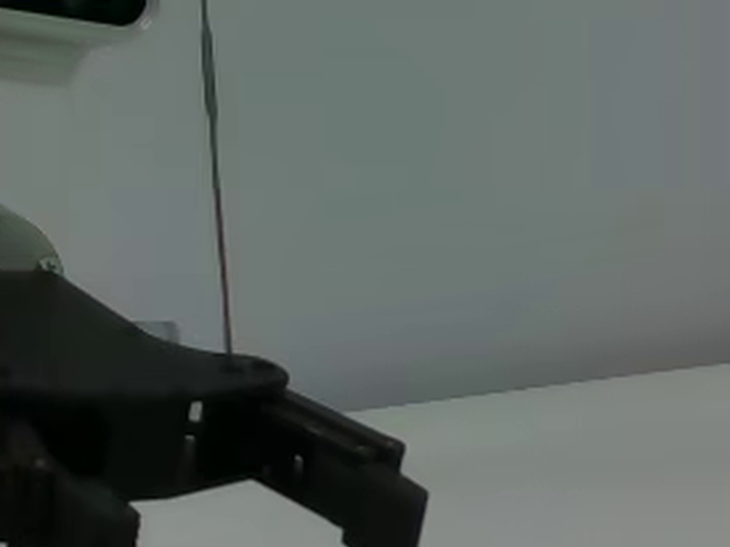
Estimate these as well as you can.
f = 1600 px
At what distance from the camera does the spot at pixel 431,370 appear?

Approx. 91.2cm.

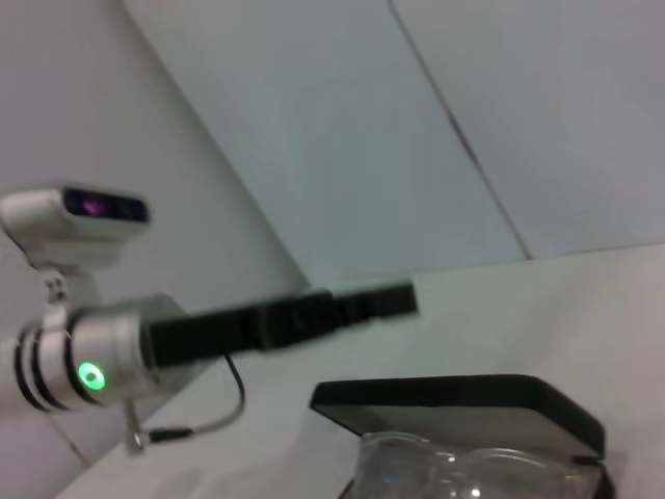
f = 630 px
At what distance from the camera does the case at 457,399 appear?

Approx. 28.0cm.

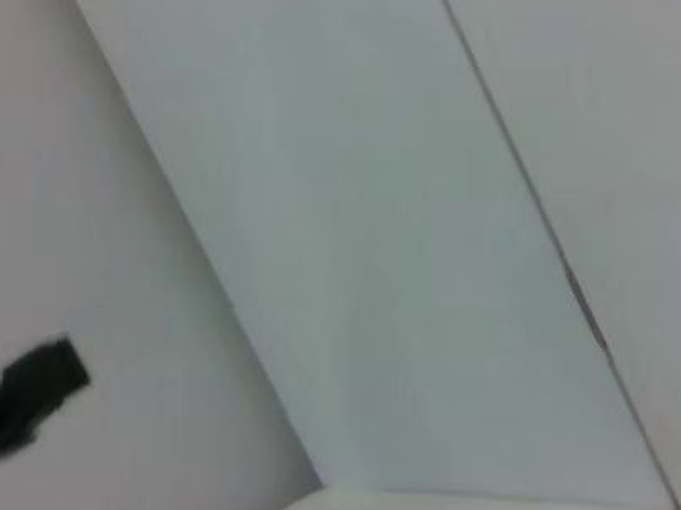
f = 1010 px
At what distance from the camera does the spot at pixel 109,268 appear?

Approx. 88.5cm.

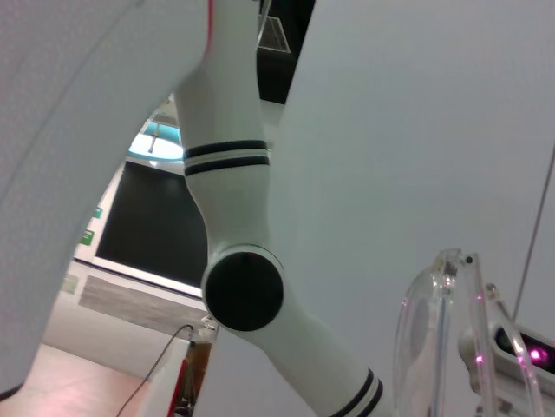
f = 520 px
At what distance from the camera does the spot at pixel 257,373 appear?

Approx. 81.3cm.

